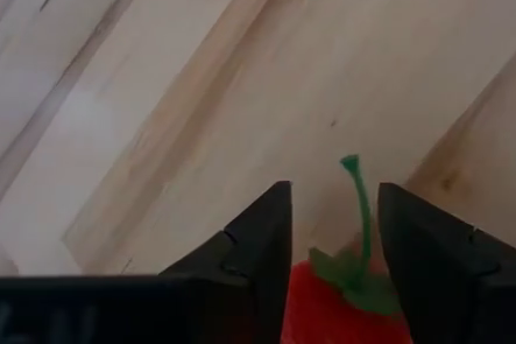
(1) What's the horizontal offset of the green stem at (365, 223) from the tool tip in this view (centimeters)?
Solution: 1.1 cm right
